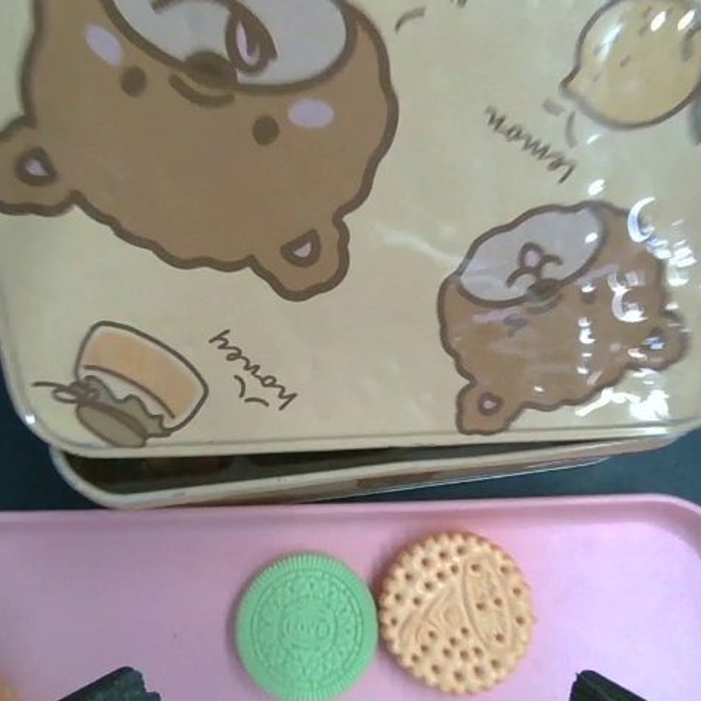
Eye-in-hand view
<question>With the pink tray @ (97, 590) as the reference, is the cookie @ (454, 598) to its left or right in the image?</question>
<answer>Right</answer>
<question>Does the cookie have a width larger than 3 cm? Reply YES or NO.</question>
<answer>YES</answer>
